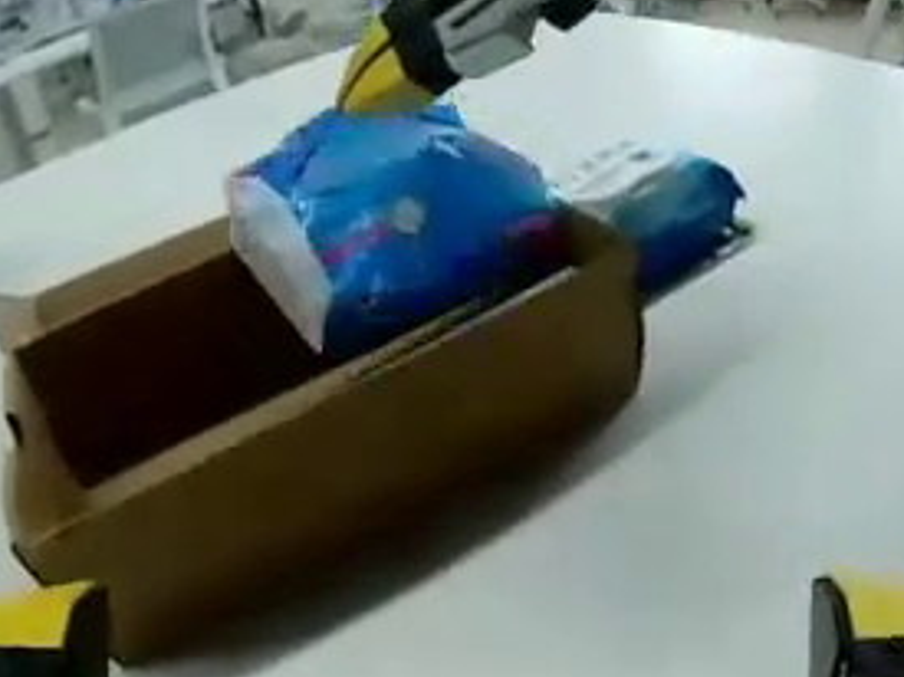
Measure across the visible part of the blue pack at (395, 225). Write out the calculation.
Real size ~ 9.8 cm
Edges: (348, 117), (433, 312)
Size in the image = sqrt((433 - 348)**2 + (312 - 117)**2) = 213 px
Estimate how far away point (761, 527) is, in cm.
26.3
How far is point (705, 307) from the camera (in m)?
0.397
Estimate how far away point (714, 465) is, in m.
0.297
